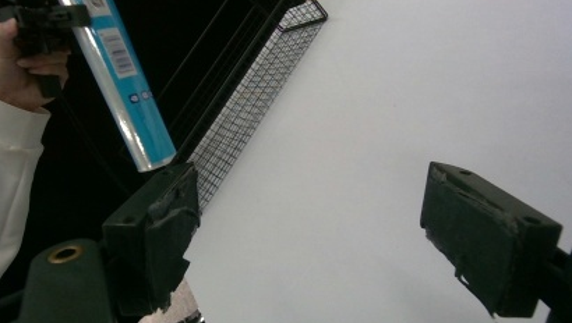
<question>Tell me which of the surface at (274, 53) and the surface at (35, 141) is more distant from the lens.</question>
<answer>The more distant is the surface at (274, 53).</answer>
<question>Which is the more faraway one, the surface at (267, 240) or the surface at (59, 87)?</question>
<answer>The surface at (59, 87) is further.</answer>
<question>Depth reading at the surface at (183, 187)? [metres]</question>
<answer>It's about 0.088 m away.</answer>
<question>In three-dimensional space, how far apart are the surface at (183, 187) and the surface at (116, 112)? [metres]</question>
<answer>About 0.350 m apart.</answer>
